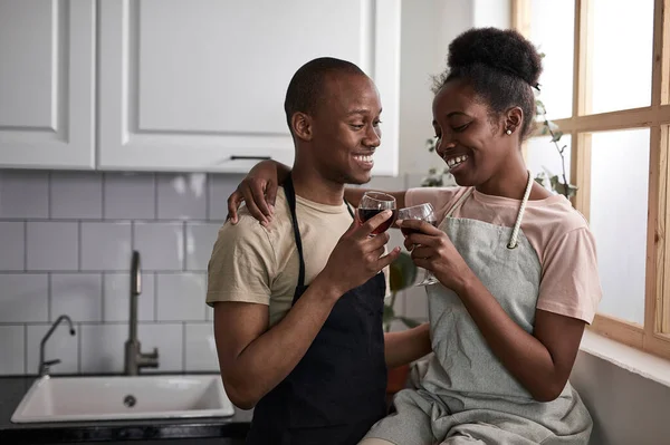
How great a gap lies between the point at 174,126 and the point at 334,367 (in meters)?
0.96

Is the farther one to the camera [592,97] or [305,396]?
[592,97]

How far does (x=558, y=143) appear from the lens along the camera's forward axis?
7.40 feet

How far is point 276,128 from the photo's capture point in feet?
7.31

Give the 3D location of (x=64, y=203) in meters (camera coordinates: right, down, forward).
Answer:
(-0.89, -0.06, 2.58)

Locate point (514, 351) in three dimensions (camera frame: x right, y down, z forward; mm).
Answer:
(326, 236, 1432)

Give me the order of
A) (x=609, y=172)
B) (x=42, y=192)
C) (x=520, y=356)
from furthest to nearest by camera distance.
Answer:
(x=42, y=192) > (x=609, y=172) > (x=520, y=356)

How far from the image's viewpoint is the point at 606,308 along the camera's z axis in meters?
2.07

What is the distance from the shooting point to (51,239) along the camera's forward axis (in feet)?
8.47

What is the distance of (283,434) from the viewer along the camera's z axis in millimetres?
1511

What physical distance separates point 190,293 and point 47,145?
735 millimetres

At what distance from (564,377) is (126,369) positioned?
153 centimetres

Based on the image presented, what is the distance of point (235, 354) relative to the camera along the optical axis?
1.39 m

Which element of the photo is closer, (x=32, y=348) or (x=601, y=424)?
(x=601, y=424)

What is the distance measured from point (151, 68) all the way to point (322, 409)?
3.70 feet

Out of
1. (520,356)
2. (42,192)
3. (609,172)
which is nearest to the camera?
(520,356)

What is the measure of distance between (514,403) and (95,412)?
1.41 metres

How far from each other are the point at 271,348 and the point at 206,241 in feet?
4.34

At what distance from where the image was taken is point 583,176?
2113 mm

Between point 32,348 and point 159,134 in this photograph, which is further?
point 32,348

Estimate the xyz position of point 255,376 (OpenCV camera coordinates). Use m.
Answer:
(-0.14, 0.27, 1.38)

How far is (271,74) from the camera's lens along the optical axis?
222 centimetres

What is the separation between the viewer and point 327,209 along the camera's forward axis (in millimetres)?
1586
